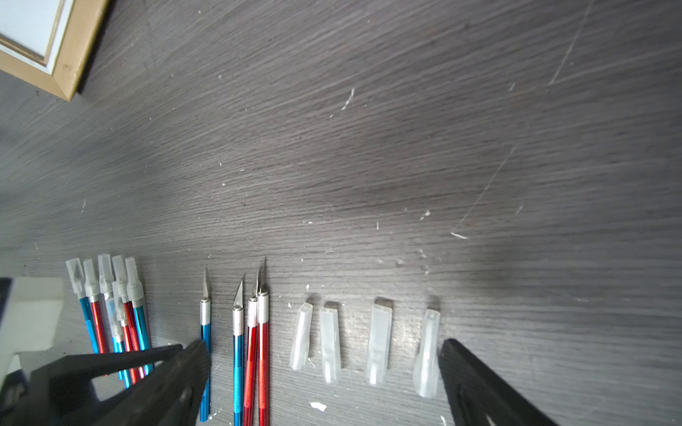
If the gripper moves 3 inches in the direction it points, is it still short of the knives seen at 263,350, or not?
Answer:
no
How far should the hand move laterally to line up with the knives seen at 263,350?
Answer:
The lateral move that lines the hand up with the knives seen at 263,350 is 2.1 inches left.
